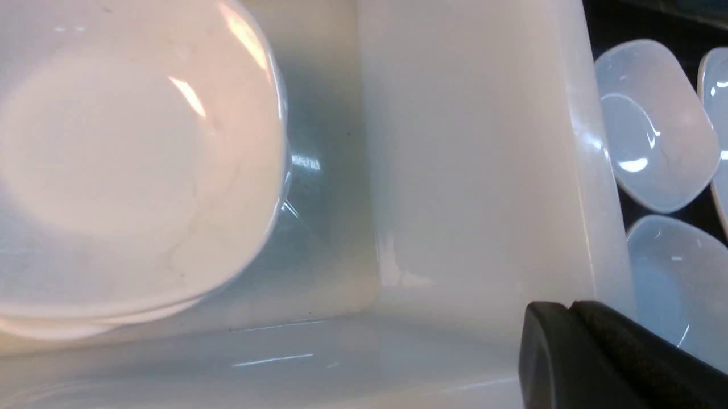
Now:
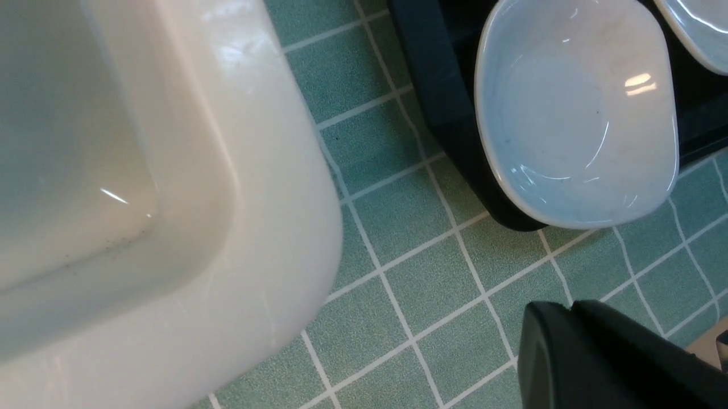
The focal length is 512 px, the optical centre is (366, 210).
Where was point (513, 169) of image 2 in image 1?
hidden
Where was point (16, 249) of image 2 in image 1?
[272, 305]
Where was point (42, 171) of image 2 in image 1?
[304, 254]
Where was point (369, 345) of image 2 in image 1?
out of view
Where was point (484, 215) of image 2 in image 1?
hidden
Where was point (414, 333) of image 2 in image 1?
out of view
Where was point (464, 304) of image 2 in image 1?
out of view
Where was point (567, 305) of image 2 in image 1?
on the gripper
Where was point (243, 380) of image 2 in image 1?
out of view
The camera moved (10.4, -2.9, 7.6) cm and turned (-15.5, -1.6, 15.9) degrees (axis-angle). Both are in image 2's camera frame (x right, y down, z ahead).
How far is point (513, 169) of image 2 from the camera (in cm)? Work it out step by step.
In image 1: hidden, so can't triangulate
Depth: about 26.5 cm
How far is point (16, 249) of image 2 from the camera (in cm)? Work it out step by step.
In image 1: (272, 305)
Lens distortion: small
Without the rotation = (272, 305) rotated by (15.5, 1.6, -15.9) degrees = (298, 187)
Disparity in x = 298 - 16 = 282 px
Pixels from centre = 298 - 366 = -68 px
Depth = (focal length * move right - pixels from centre * move ahead) / disparity = (512 * 10.4 - (-68) * 7.6) / 282 = (5324.8 - (-516.8)) / 282 = 5841.6 / 282 = 20.7 cm
